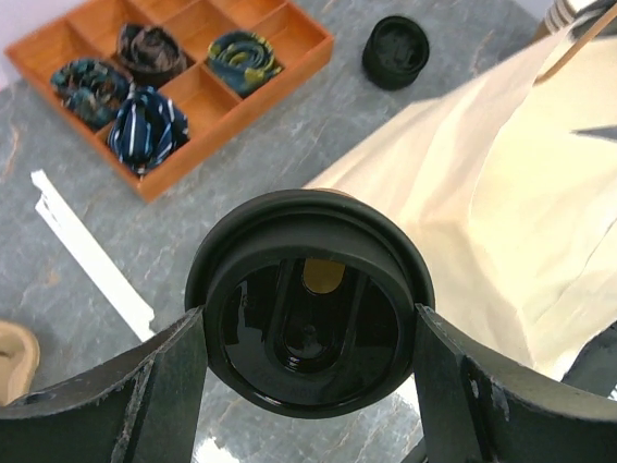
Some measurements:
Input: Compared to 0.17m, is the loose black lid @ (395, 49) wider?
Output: no
